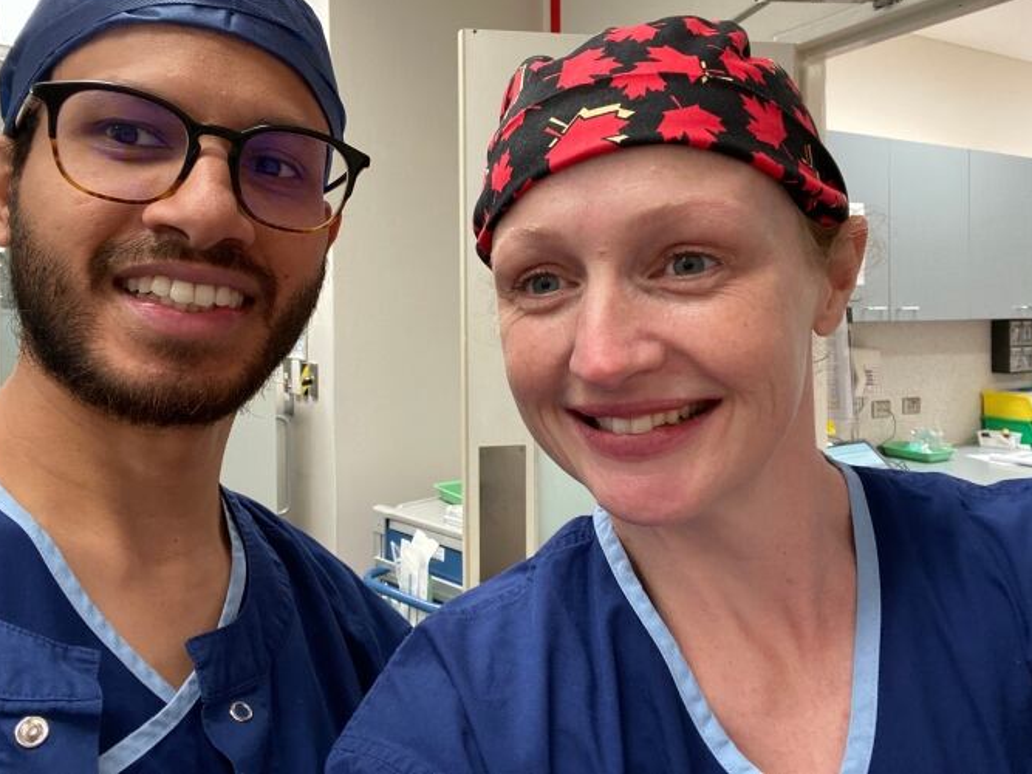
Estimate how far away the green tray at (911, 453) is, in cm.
378.8
